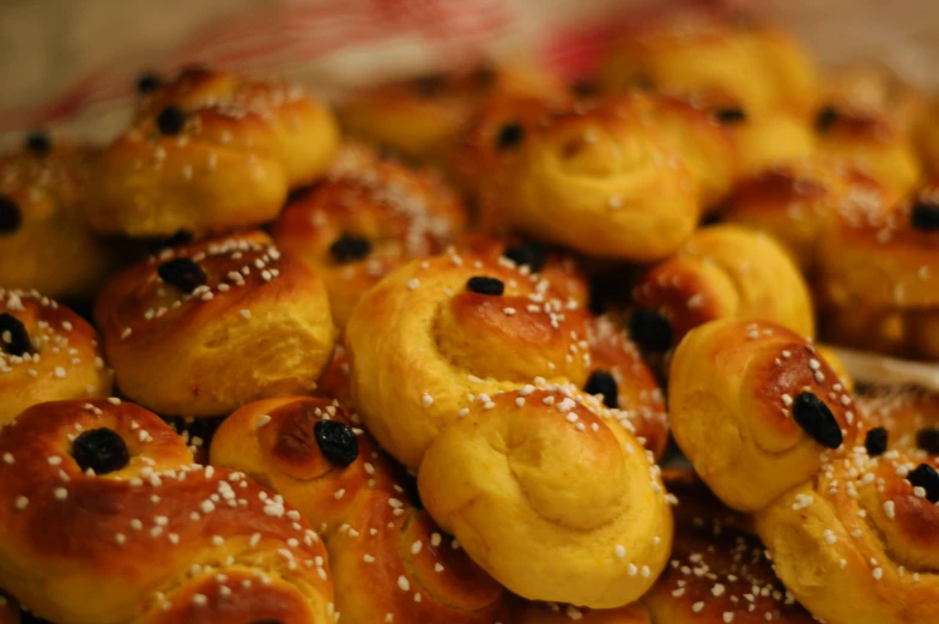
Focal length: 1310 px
Which one is more in the foreground, pixel (329, 192) or the spiral-shaped bun located at (550, 500)? Answer: The spiral-shaped bun located at (550, 500)
Where along the depth axis is the knotted bun located at (358, 514), counting from the camera? Answer: Around 290 mm
What depth would a depth sensor at the camera report for pixel (373, 440)? Answer: Around 308 mm
Estimate how far from the lens the dark raisin located at (817, 419) is. Answer: Around 291 mm
What's the distance from my viewpoint to pixel (145, 393)? Answer: Around 303 mm
